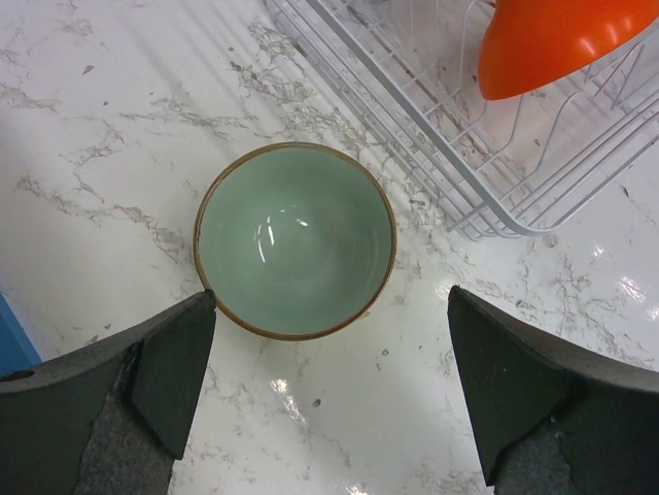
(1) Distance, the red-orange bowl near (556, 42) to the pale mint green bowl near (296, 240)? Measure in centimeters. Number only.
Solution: 20.2
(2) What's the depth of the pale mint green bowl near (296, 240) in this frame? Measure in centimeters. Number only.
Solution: 28.7
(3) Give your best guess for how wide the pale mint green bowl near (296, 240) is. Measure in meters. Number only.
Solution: 0.119
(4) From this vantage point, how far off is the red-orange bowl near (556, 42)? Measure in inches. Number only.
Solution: 9.2
